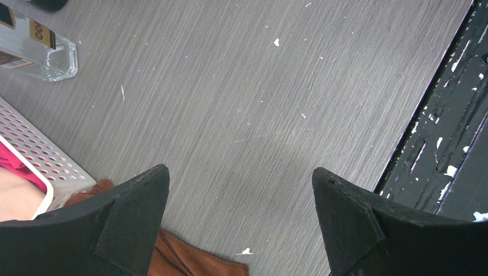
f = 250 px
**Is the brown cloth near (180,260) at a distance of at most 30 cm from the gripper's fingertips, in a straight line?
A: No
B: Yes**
B

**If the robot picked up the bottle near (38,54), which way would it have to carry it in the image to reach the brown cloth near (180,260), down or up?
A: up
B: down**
B

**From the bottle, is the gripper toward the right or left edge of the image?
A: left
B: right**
B

